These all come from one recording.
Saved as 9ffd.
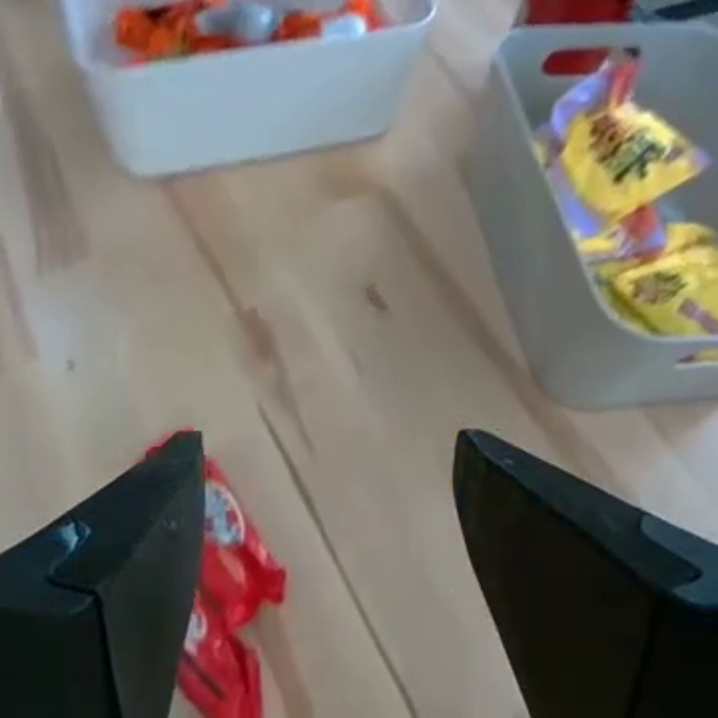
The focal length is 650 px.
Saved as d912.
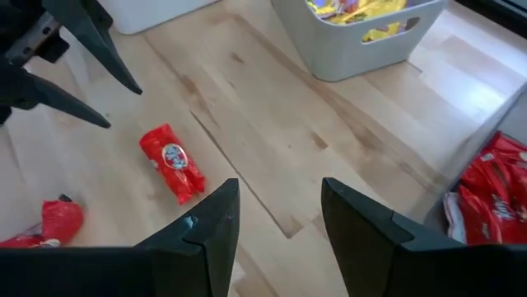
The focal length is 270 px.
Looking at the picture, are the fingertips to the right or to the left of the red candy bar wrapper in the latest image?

right

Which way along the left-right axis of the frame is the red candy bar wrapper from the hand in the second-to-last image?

left

